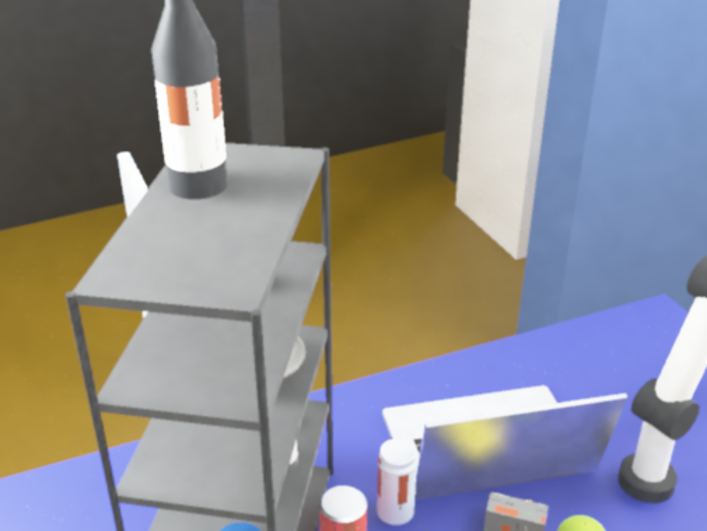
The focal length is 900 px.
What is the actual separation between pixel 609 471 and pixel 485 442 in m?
0.293

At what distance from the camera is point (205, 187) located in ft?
3.699

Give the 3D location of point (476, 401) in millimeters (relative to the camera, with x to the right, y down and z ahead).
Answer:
(238, 263, 1745)

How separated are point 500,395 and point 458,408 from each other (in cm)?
9.3

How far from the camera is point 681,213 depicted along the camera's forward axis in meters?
2.727

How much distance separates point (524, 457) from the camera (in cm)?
152.2

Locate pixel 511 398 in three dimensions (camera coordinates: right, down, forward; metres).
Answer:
(0.306, 0.258, 1.753)

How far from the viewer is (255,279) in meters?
0.981

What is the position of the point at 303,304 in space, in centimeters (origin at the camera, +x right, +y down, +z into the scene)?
(-6.8, 5.3, 120.9)

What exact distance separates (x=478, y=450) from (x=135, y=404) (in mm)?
650

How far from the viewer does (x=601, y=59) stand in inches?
90.80

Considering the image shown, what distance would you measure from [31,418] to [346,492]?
5.574 ft

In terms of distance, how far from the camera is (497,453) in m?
1.495

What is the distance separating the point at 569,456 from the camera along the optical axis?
155.0cm

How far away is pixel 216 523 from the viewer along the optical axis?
128.5cm

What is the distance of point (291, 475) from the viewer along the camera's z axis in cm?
136.5
